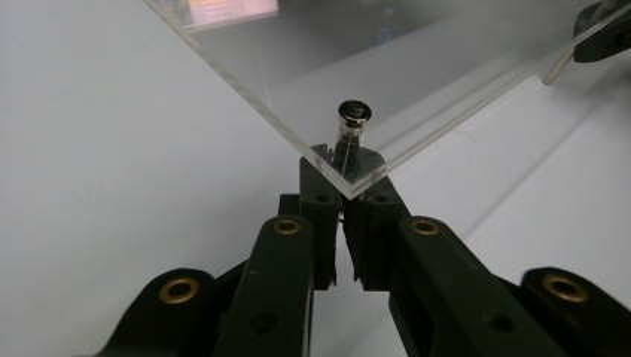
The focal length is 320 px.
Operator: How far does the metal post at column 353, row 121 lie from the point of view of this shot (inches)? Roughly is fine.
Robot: 3
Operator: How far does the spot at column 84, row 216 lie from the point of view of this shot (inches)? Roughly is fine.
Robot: 5
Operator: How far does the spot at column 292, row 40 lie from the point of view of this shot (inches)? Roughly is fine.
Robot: 8
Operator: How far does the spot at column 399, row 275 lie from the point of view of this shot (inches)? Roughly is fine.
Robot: 3
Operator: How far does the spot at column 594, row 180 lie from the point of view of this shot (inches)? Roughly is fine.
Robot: 7
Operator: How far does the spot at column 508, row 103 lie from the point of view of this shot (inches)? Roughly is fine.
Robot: 8
